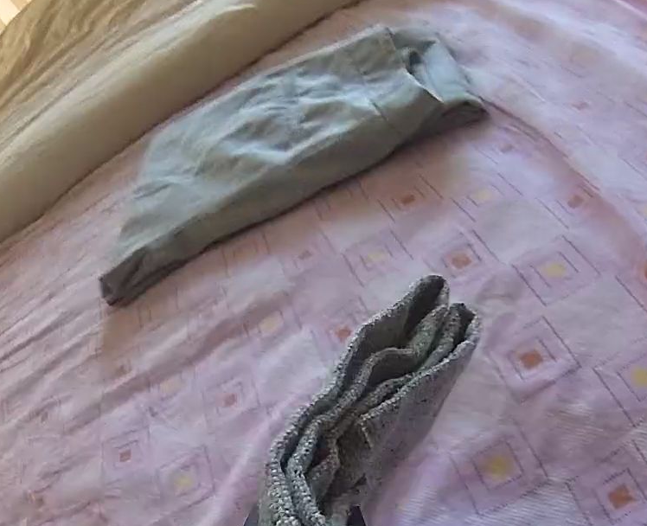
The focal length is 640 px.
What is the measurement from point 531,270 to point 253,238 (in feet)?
0.758

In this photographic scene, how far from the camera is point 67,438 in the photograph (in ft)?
1.471

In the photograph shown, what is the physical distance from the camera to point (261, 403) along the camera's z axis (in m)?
0.383

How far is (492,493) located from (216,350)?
0.227 m

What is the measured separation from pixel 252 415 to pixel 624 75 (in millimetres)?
373

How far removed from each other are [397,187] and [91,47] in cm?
81.9

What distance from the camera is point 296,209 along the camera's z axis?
509 mm

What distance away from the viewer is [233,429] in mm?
379

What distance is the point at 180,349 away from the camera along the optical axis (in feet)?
1.498

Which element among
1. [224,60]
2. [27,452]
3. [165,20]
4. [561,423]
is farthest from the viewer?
[165,20]

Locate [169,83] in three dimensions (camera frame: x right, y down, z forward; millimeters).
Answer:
(-189, -230, 774)

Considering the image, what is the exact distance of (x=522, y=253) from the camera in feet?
1.214

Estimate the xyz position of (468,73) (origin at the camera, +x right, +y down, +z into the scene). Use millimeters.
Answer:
(126, -170, 543)

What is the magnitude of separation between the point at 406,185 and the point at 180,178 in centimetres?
22.6

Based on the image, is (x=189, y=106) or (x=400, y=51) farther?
(x=189, y=106)

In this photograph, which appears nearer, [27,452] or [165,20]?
[27,452]

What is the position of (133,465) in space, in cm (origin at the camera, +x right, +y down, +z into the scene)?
(-12.5, 13.1, 39.6)

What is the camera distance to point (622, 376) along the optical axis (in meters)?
0.286

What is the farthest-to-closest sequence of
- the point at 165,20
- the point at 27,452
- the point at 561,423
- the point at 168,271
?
the point at 165,20 > the point at 168,271 > the point at 27,452 > the point at 561,423

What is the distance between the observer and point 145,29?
0.939 meters

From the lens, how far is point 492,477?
283 mm

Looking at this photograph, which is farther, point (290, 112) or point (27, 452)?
point (290, 112)

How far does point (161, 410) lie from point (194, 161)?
269mm
